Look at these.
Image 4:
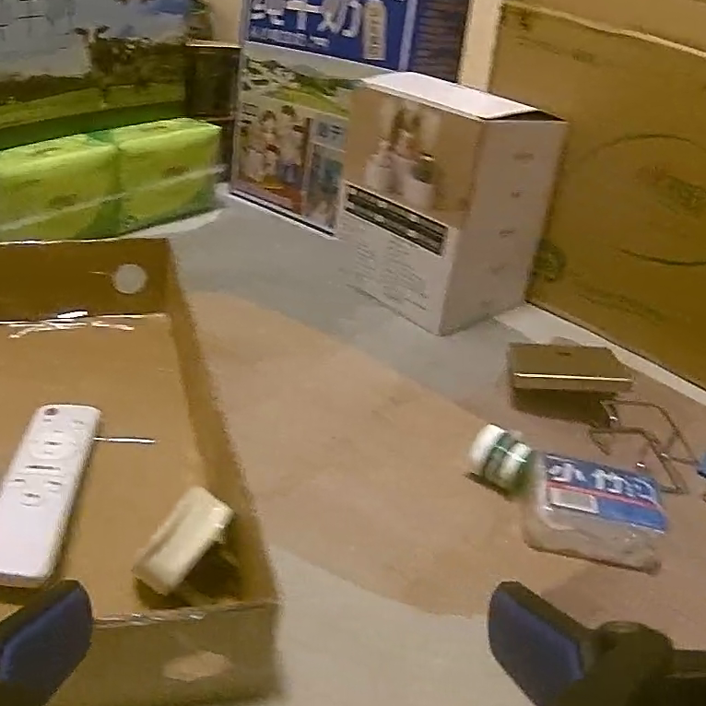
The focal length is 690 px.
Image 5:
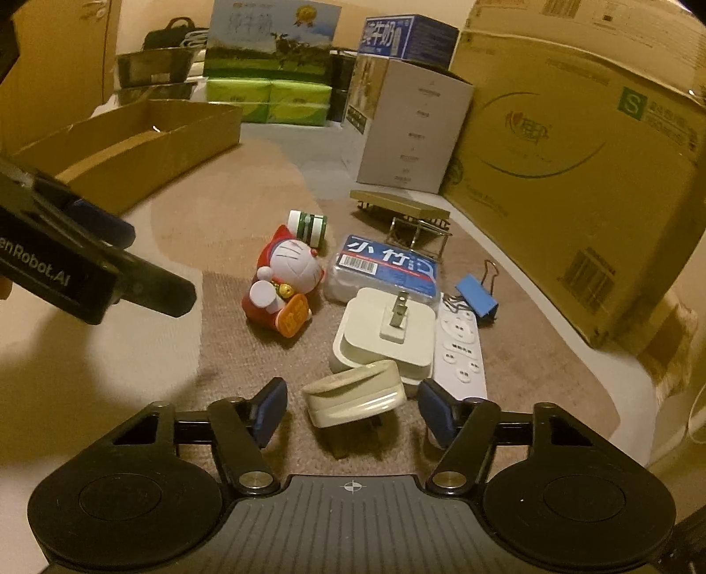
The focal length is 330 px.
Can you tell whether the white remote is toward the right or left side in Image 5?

right

